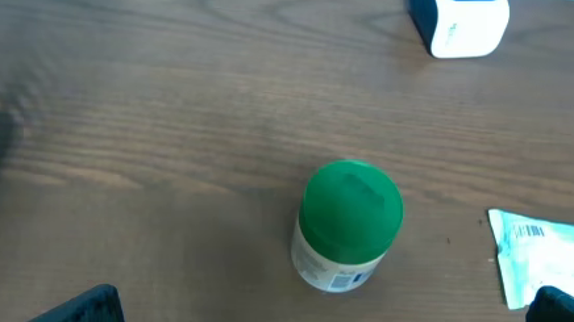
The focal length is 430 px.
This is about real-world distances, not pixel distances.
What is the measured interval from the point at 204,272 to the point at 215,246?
0.071 ft

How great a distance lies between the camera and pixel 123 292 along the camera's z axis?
312mm

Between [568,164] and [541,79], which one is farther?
[541,79]

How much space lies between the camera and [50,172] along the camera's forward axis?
36.3cm

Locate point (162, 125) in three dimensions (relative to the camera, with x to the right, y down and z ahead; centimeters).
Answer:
(-11.2, -3.2, 39.9)

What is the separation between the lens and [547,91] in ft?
1.535

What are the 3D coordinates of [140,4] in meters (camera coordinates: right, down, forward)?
(-0.164, -0.176, 0.493)

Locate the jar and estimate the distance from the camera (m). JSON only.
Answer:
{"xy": [346, 225], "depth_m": 0.262}

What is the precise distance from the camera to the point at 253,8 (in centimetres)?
50.6

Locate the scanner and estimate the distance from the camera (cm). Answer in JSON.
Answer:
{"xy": [464, 13], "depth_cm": 44.1}

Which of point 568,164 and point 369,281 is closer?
point 369,281

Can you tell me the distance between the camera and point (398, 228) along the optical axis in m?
0.266

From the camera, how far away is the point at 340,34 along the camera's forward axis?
1.614 ft

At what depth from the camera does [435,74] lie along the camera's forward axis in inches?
18.41

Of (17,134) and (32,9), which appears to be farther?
(32,9)

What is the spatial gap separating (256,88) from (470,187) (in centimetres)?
22.9

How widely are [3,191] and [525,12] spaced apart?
0.626 m

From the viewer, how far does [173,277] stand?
0.320 meters

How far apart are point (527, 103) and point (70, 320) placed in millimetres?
492
